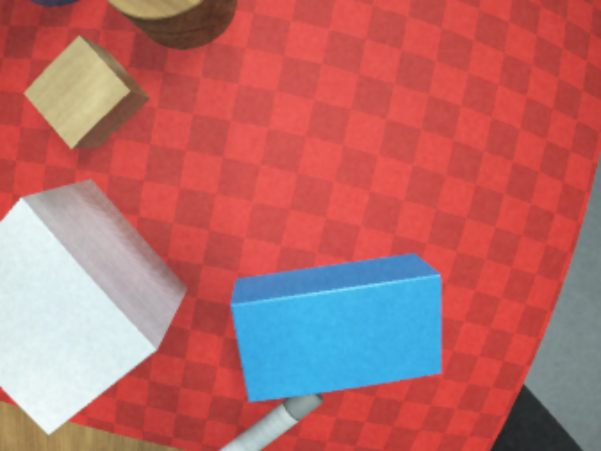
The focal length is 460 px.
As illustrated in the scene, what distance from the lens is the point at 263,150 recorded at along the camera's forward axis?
0.168 meters

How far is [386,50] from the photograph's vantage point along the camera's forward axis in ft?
0.541

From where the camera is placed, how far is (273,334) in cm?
14.9

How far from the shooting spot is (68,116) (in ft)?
0.440

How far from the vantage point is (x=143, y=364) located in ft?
0.590

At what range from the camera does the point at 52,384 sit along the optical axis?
0.392 feet

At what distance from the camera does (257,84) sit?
16.4 centimetres

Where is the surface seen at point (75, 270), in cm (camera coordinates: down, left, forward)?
(1.1, 6.1, 11.4)

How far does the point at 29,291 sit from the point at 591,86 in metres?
0.230

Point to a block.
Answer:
(337, 327)

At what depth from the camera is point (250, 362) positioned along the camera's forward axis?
150 mm

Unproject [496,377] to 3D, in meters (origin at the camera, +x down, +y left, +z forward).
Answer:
(0.067, -0.093, 0.194)
